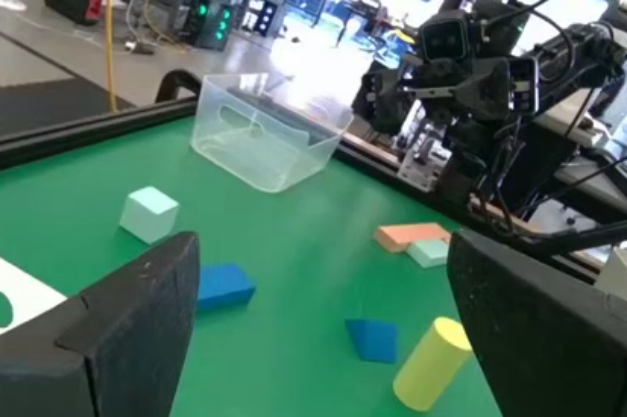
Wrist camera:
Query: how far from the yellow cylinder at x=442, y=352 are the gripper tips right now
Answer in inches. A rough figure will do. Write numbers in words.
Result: Ten inches.
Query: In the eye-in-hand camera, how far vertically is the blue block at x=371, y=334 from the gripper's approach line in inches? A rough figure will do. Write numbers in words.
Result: Seven inches down.
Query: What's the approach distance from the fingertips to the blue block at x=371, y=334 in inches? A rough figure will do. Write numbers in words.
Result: Eight inches.
